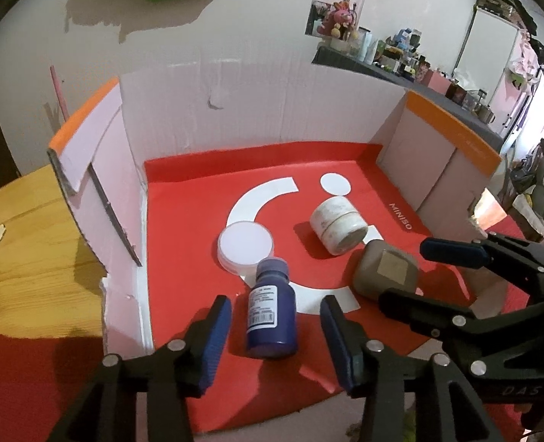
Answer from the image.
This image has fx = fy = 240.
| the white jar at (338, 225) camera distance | 159 mm |
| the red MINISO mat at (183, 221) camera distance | 177 mm |
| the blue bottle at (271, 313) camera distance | 109 mm |
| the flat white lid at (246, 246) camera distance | 155 mm |
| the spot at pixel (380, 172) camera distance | 255 mm |
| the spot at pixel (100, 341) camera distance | 109 mm |
